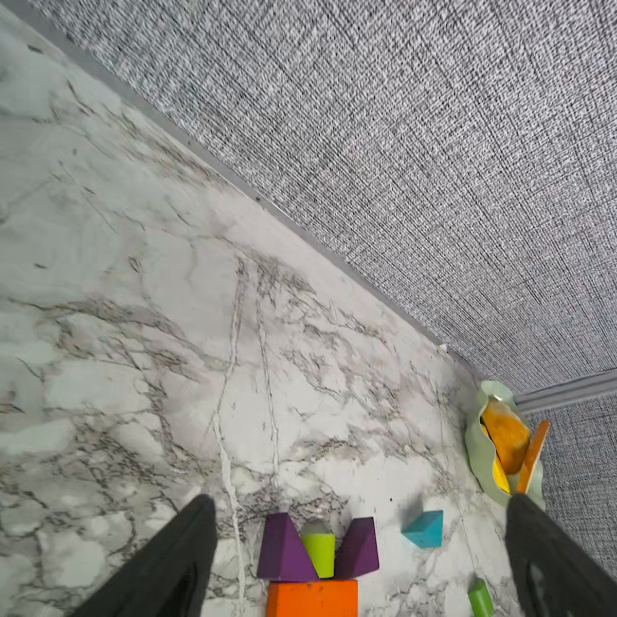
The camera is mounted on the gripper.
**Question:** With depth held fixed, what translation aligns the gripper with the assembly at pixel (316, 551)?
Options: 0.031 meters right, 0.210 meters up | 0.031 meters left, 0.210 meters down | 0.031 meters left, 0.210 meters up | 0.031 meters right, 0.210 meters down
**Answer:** 0.031 meters left, 0.210 meters down

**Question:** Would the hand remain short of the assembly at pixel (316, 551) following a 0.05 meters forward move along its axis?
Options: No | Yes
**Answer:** Yes

